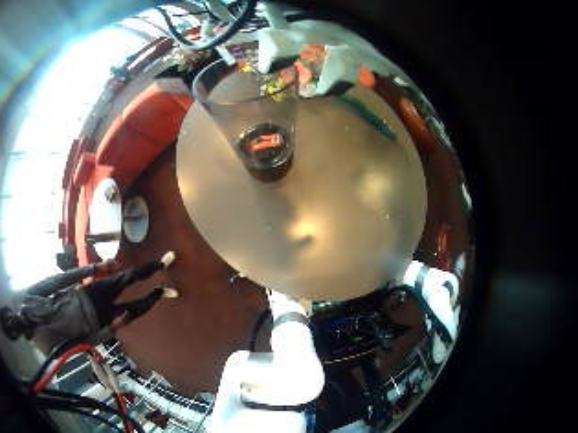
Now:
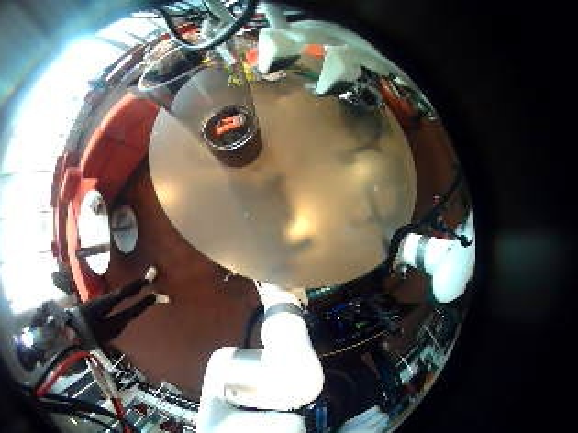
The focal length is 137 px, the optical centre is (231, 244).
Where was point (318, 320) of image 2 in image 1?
[319, 331]
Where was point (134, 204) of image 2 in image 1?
[148, 196]
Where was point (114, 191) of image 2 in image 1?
[129, 181]
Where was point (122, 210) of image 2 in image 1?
[134, 200]
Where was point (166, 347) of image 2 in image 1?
[163, 339]
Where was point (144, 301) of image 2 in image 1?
[148, 293]
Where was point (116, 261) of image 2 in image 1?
[124, 250]
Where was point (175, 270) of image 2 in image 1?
[182, 266]
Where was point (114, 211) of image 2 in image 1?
[127, 201]
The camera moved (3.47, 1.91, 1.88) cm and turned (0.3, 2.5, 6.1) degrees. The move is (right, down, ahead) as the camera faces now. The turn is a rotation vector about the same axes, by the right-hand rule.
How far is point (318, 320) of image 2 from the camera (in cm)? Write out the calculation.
Same point in image 1: (319, 331)
Lens distortion: too large to triangulate
Depth by eye ≈ 39.1 cm
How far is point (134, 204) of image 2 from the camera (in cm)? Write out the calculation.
Same point in image 1: (148, 196)
Lens distortion: too large to triangulate
Depth by eye ≈ 139.8 cm
